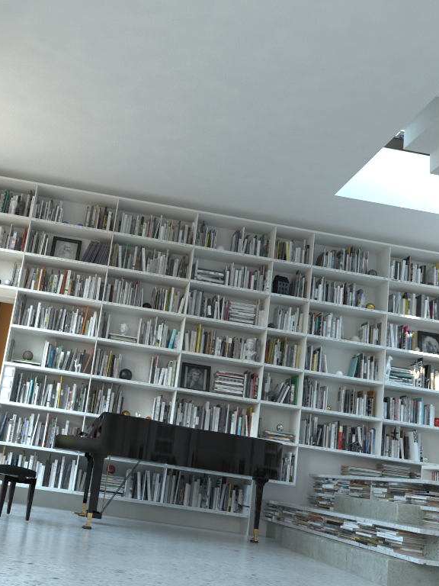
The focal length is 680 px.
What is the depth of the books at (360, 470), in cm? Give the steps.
Endpoints: (340, 470), (381, 471)
True size ≈ 40.5 cm
Size in the image = √((381 − 340)² + (471 − 470)²) = 41 px
Depth = focal length × true size / size in the image = 680 × 40.5 / 41 = 671.7 cm
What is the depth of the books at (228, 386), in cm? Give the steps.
Endpoints: (213, 386), (243, 385)
True size ≈ 30.9 cm
Size in the image = √((243 − 213)² + (386 − 385)²) = 30 px
Depth = focal length × true size / size in the image = 680 × 30.9 / 30 = 700.4 cm
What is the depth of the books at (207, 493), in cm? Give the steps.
Endpoints: (208, 476), (205, 508)
True size ≈ 31.6 cm
Size in the image = √((208 − 205)² + (508 − 476)²) = 32 px
Depth = focal length × true size / size in the image = 680 × 31.6 / 32 = 671.5 cm
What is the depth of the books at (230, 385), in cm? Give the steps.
Endpoints: (213, 386), (243, 385)
True size ≈ 30.5 cm
Size in the image = √((243 − 213)² + (386 − 385)²) = 30 px
Depth = focal length × true size / size in the image = 680 × 30.5 / 30 = 691.3 cm
